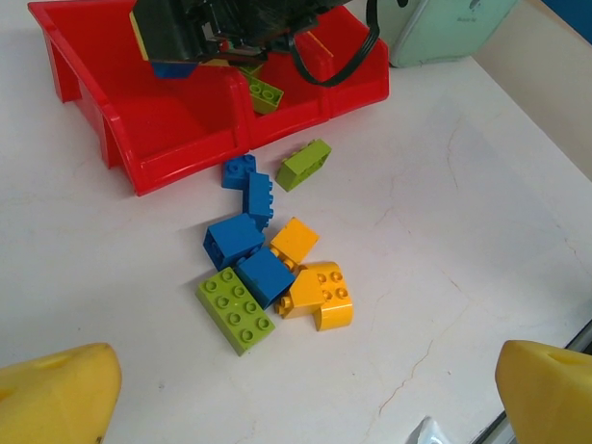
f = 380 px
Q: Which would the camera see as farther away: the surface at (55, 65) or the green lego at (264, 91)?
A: the green lego at (264, 91)
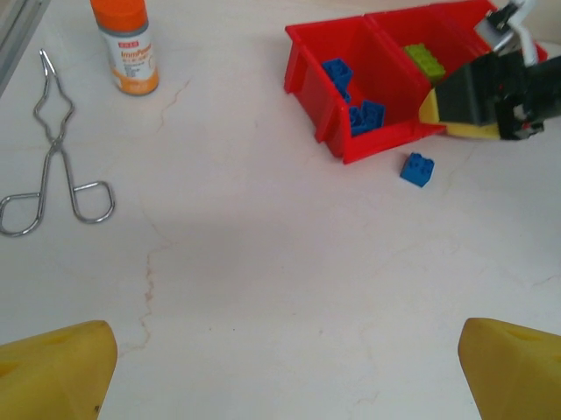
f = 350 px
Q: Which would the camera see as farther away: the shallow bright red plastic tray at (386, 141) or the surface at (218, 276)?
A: the shallow bright red plastic tray at (386, 141)
